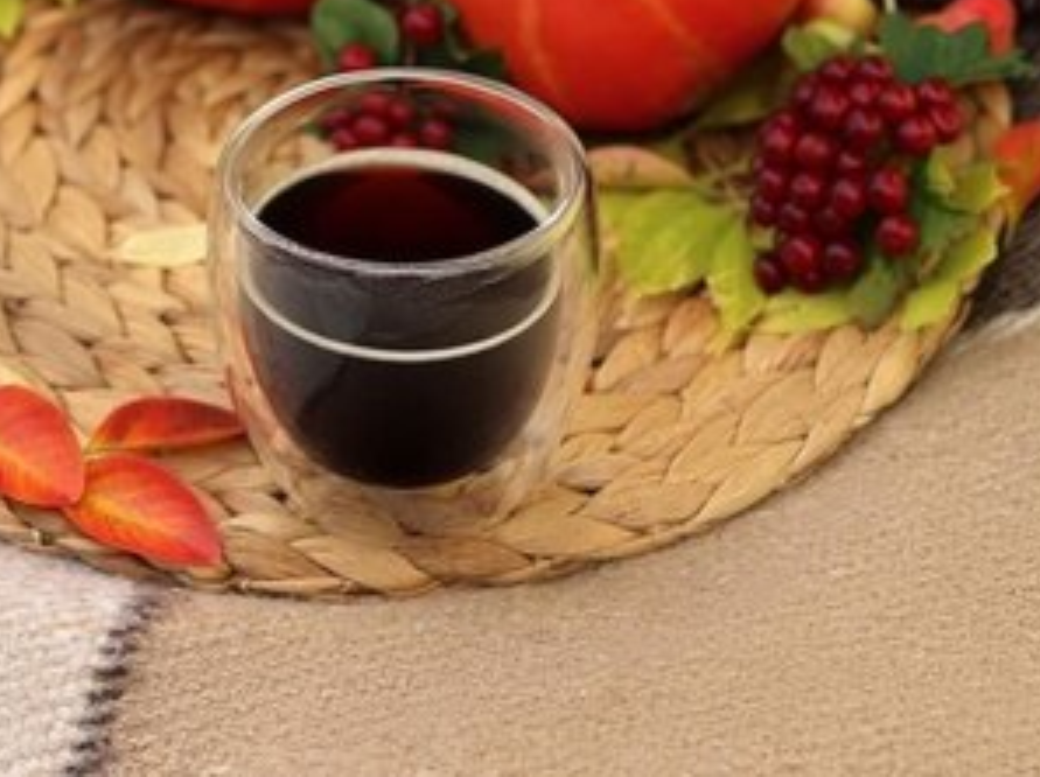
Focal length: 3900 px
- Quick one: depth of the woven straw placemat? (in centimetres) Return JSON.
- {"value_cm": 100.1}
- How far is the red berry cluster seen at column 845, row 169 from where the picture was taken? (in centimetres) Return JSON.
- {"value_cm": 97.3}
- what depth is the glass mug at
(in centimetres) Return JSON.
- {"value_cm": 87.8}
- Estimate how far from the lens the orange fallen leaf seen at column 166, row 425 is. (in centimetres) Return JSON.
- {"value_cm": 94.4}
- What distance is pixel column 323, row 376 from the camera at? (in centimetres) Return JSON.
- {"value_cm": 89.4}
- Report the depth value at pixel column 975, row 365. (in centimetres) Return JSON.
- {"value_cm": 97.9}
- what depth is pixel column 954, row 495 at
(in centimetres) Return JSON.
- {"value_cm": 93.3}
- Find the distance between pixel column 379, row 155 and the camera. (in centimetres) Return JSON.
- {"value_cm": 93.2}
